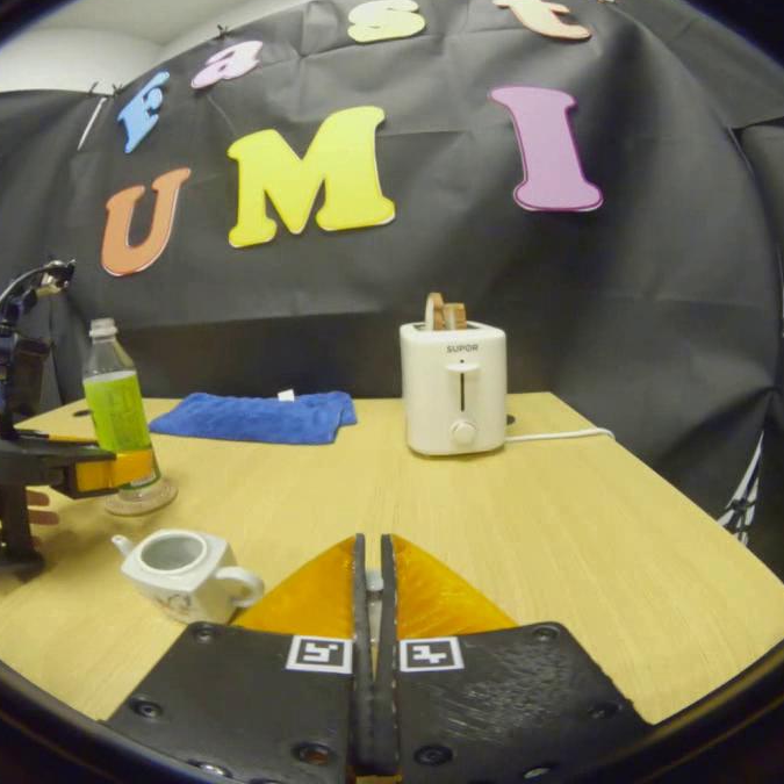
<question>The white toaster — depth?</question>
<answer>About 433 mm</answer>
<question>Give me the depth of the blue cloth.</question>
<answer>About 623 mm</answer>
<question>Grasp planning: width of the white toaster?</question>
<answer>About 128 mm</answer>
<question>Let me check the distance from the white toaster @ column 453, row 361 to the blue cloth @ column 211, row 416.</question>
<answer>About 424 mm</answer>
